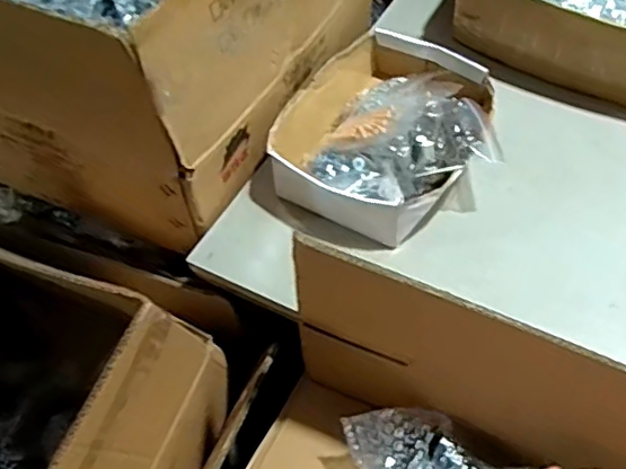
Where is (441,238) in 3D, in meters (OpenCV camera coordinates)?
(0.143, 0.004, 0.703)

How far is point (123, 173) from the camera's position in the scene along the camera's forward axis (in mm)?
735

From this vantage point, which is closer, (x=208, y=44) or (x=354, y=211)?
(x=208, y=44)

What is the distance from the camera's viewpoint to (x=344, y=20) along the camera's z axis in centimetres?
86.2

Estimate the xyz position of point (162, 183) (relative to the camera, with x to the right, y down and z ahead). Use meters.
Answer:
(-0.143, -0.052, 0.701)

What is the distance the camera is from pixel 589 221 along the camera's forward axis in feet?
2.30

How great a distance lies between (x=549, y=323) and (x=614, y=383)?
0.09 meters

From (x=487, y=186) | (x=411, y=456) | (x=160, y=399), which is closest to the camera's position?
(x=411, y=456)

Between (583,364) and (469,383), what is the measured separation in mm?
119

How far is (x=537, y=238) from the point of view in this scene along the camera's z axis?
0.70 metres

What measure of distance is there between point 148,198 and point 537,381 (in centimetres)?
44.8

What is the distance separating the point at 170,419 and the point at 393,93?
0.43 meters

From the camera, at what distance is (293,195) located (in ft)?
2.43

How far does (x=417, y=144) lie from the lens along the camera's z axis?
2.320 ft

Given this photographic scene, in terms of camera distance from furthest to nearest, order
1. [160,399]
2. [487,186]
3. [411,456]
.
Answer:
[487,186] > [160,399] > [411,456]

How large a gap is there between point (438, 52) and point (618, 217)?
29.0 cm

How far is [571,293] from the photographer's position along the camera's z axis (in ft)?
2.16

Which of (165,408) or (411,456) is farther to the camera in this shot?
(165,408)

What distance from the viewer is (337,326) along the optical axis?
26.07 inches

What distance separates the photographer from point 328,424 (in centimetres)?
70.3

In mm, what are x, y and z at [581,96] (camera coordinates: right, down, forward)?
(347, -178, 801)

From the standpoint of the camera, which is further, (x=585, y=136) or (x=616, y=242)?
(x=585, y=136)

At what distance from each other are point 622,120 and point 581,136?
2.40 inches
